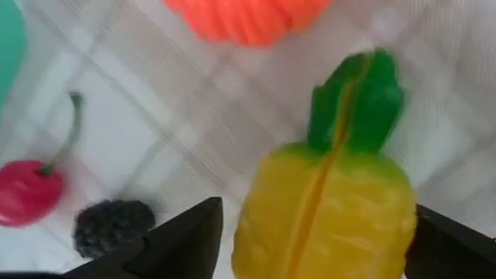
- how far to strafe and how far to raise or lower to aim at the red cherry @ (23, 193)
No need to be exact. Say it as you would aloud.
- one hundred two millimetres to the left, four millimetres up
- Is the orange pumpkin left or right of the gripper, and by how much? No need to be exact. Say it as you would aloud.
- nineteen millimetres to the left
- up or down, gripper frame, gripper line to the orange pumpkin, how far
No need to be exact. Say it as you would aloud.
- sixty-two millimetres up
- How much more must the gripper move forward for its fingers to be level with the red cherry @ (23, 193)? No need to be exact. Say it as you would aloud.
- six millimetres
